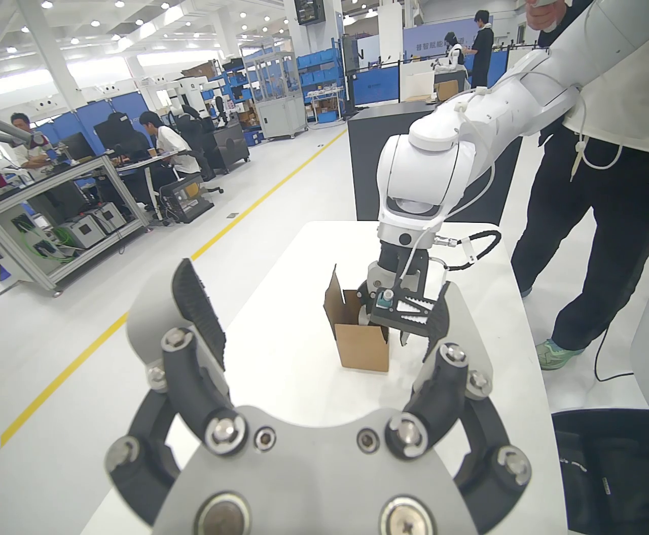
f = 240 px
Question: How far off is the surface at x=386, y=50 from the carton at x=362, y=348?
A) 1.20 m B) 4.20 m C) 2.25 m D) 7.86 m
Answer: D) 7.86 m

Question: How much farther away does the surface at x=78, y=93 sit than the carton at x=362, y=348?
A) 3.58 m B) 5.83 m C) 15.44 m D) 9.49 m
Answer: A) 3.58 m

Question: What's the depth to the surface at x=194, y=178?
A) 1.41 m B) 0.98 m C) 2.03 m D) 2.93 m
Answer: D) 2.93 m

Question: So which is further, the surface at x=355, y=39 or the surface at x=237, y=200?
A) the surface at x=355, y=39 B) the surface at x=237, y=200
Answer: A) the surface at x=355, y=39

Question: Which one is more in the foreground, the surface at x=300, y=279 or the surface at x=386, y=50?
A) the surface at x=300, y=279 B) the surface at x=386, y=50
Answer: A) the surface at x=300, y=279

